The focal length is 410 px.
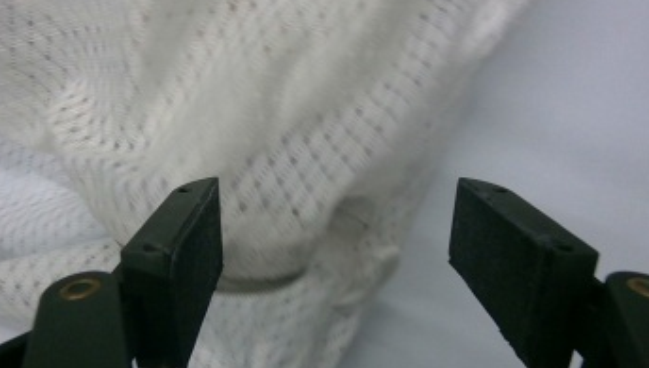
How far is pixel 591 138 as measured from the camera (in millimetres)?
190

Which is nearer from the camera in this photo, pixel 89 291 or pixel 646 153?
pixel 89 291

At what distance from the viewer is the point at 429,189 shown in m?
0.187

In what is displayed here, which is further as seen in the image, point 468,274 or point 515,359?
point 515,359

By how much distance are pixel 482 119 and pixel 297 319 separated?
12.3 centimetres

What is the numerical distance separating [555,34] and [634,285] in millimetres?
172

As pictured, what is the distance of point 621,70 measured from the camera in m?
0.197

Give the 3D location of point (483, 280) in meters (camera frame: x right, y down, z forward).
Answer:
(0.034, 0.021, 0.089)

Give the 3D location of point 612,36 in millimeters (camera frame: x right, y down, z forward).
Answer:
(137, -70, 201)

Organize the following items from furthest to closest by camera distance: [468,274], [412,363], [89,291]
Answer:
1. [412,363]
2. [468,274]
3. [89,291]

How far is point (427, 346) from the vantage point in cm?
17.0

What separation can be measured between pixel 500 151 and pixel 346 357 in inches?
4.47

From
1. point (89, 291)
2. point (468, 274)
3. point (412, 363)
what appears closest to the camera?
point (89, 291)

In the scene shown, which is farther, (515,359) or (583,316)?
(515,359)

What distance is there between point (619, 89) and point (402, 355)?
157 mm

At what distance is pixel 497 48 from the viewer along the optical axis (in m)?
0.202

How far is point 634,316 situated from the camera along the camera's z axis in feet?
0.202

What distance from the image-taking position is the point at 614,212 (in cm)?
18.2

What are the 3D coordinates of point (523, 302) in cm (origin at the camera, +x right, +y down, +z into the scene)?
(3.6, 2.1, 7.5)

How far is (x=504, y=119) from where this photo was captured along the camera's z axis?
0.634 ft

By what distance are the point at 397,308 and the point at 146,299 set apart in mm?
127

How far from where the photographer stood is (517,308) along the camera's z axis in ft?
0.253
